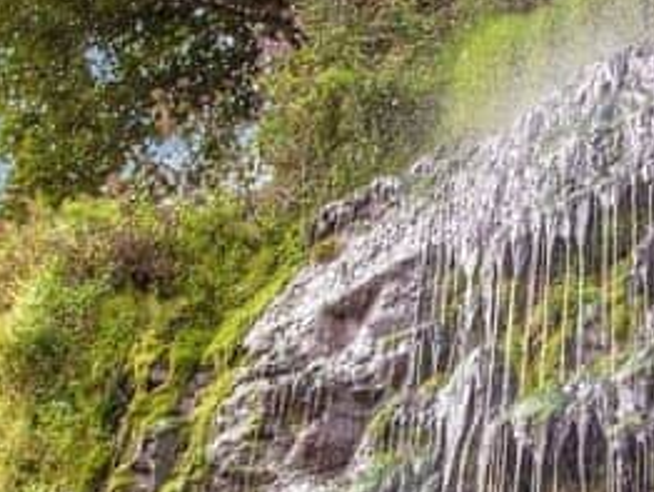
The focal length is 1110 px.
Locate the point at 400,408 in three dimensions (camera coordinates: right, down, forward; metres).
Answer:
(0.42, 0.91, 6.35)

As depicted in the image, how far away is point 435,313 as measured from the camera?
21.9 feet

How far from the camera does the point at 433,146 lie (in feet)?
29.7

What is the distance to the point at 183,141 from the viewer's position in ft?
47.1

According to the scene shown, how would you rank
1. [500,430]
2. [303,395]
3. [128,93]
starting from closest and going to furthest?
[500,430]
[303,395]
[128,93]

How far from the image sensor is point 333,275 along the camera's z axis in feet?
24.4

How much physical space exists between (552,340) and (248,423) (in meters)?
2.00

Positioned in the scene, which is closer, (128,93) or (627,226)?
(627,226)

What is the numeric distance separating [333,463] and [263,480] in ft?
1.48

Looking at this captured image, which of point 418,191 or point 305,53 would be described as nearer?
point 418,191

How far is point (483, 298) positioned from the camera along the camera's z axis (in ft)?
21.3

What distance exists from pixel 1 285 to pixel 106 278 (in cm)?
170

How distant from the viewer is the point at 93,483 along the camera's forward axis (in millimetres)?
7900

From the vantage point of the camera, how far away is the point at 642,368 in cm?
543

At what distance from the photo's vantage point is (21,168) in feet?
49.2

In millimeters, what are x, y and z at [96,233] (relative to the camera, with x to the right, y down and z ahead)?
(-1803, -117, 9318)

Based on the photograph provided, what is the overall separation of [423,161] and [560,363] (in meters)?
2.59

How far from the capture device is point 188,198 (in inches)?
397

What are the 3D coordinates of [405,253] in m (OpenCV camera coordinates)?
(0.50, 0.05, 7.13)

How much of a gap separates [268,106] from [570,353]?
17.2 ft

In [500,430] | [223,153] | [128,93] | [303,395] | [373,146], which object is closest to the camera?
[500,430]

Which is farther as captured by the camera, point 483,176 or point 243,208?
point 243,208

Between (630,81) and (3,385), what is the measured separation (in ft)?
17.4
